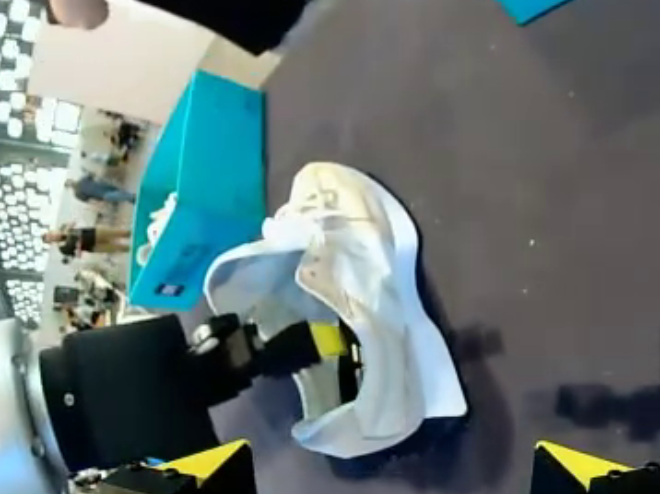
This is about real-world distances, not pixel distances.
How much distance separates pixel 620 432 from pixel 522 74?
0.924 feet

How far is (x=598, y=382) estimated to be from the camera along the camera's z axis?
18.7cm

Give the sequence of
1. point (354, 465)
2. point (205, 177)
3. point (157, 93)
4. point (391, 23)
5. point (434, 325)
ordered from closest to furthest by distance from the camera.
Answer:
point (434, 325), point (354, 465), point (391, 23), point (205, 177), point (157, 93)

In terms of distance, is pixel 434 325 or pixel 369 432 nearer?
pixel 369 432

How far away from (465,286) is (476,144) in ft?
0.393

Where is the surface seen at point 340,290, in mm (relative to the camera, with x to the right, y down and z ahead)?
(7, 29, 263)

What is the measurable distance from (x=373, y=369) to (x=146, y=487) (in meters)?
0.185

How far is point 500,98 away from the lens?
0.944 ft

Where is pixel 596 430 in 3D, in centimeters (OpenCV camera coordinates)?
(16.4, 11.1, 17.9)

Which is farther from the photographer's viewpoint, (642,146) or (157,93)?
(157,93)

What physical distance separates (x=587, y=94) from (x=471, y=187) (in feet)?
0.400

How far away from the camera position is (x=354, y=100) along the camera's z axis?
44.8 centimetres

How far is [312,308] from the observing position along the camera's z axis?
296 millimetres

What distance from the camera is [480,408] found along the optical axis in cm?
25.0

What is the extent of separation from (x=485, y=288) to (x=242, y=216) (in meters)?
0.369

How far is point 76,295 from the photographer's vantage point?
202.00 inches

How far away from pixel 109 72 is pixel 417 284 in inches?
249.13

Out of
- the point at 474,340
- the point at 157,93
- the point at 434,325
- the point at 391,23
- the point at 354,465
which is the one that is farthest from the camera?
the point at 157,93

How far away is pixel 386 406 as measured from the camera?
230 mm

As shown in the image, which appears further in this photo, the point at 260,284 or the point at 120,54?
the point at 120,54

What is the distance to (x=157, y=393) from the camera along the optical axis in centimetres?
15.3

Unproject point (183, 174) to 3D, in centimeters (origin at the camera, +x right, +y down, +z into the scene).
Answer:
(-20.2, -10.4, 50.2)

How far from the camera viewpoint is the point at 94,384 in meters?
0.141
